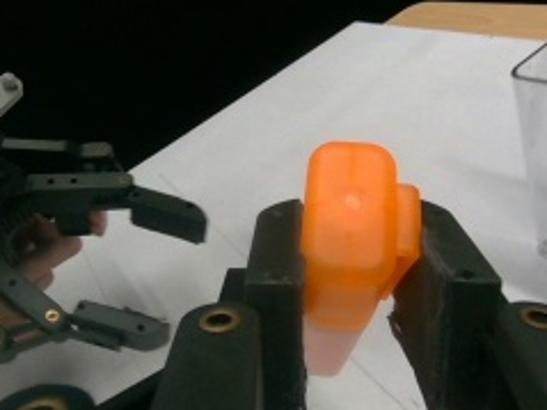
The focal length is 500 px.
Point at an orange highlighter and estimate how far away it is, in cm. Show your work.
Position in the image: (362, 209)
Opposite edges: (305, 258), (415, 258)
Apparent span = 415 - 305 = 110 px
Real span ≈ 2.0 cm
Depth = focal length · real span / apparent span = 500 · 2.0 / 110 = 9.1 cm
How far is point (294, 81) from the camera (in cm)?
52.5
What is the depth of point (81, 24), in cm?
96.0
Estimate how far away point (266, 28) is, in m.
1.210
